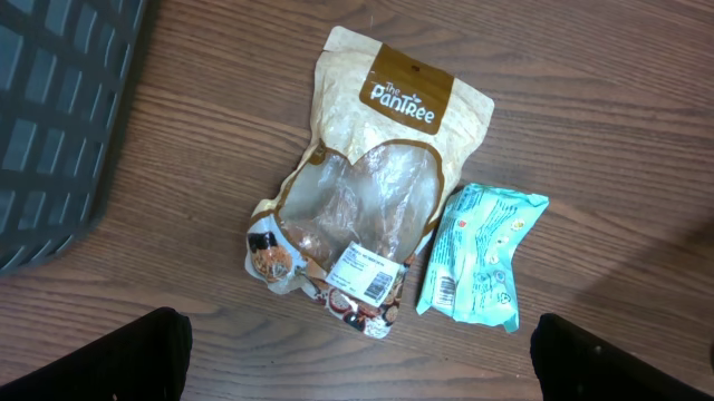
Give an estimate of the distance between the teal packet at 492,215 and the beige Pantree snack bag at 338,234. Measure in inches.

4.8 inches.

To pick up the beige Pantree snack bag at 338,234, how wide is it across (inches)?

4.7 inches.

How long is the beige Pantree snack bag at 338,234 from one end to the other (inches)?

8.4 inches.

Where along the depth axis is the teal packet at 492,215, counting from the camera (inches)?

11.2 inches.

